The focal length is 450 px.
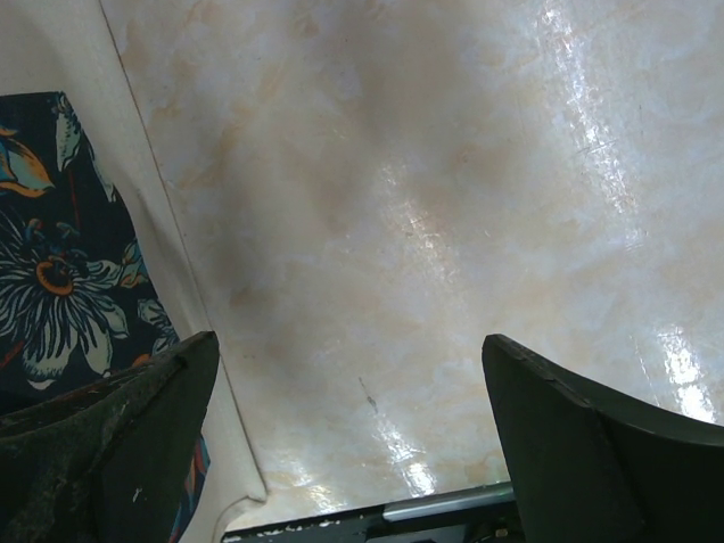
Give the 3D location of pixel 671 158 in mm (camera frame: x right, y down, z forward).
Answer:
(122, -44, 174)

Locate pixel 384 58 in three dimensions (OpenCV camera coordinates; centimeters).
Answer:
(0.9, -8.6, 18.1)

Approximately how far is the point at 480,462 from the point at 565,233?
5.98 inches

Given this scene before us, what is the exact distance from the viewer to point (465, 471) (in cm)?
27.5

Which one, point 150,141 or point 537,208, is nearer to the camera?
point 537,208

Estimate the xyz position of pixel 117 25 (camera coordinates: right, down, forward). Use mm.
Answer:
(-109, -109, 197)

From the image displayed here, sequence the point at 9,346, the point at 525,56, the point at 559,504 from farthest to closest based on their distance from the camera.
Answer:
the point at 525,56, the point at 9,346, the point at 559,504

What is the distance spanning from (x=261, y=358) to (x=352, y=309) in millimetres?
70

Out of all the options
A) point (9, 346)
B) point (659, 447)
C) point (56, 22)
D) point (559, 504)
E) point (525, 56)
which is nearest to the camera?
point (659, 447)

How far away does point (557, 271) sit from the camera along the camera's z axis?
0.205 meters

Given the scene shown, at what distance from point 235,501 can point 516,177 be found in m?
0.285

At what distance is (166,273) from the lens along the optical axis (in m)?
0.241

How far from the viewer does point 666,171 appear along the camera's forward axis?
17.7 cm

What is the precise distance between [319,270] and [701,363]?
19.0 cm

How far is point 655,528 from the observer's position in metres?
0.067

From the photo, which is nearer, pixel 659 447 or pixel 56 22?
pixel 659 447

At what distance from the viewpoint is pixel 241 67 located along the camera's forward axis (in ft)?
0.637

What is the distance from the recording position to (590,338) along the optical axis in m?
0.216

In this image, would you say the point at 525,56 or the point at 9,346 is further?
the point at 525,56

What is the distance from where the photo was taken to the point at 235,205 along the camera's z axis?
225mm

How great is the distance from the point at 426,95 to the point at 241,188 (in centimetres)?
9.8

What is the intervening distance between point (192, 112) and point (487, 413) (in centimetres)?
22.0

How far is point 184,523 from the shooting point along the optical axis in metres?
0.251
